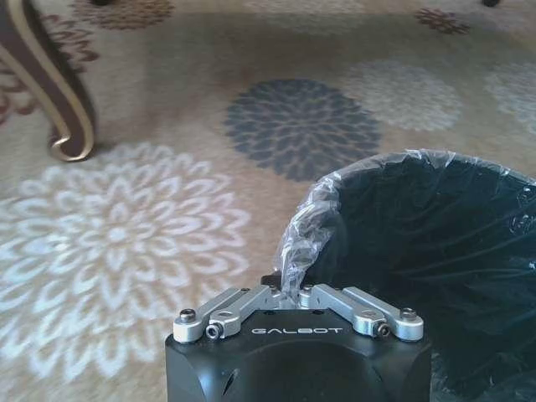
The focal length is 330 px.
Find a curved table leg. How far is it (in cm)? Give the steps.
Location: (59, 100)
Edge pixels: (27, 88), (69, 65)
Size in the image = √((69 − 27)² + (88 − 65)²) = 48 px
Physical size ≈ 7.3 cm
Distance = focal length × physical size / size in the image = 330 × 7.3 / 48 = 50.2 cm
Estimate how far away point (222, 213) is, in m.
0.613
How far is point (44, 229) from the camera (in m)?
0.556
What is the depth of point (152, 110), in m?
0.764
